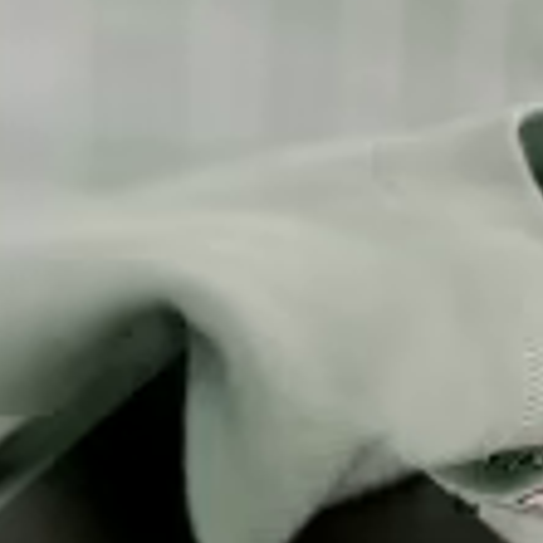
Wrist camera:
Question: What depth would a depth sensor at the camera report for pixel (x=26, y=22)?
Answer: Roughly 0.316 metres from the viewpoint.

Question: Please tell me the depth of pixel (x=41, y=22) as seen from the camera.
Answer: 0.320 metres or so.

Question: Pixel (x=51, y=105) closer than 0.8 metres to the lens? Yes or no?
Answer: yes

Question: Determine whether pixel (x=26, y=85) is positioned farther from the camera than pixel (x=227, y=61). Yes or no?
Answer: no

